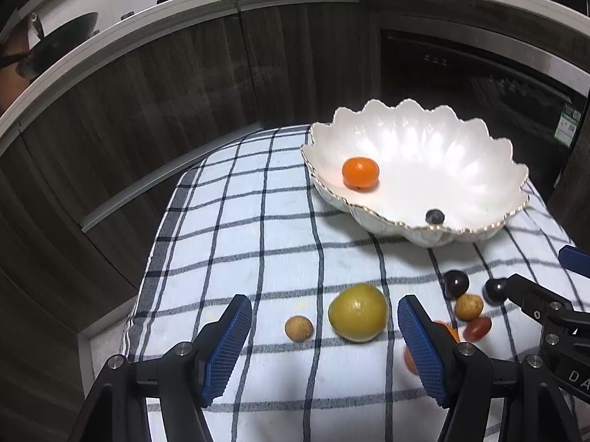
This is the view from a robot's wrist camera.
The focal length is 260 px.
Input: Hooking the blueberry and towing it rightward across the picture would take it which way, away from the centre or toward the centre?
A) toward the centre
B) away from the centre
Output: B)
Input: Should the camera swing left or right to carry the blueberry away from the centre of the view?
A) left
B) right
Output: A)
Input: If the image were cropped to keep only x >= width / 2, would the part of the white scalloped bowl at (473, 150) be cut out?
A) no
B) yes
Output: A)
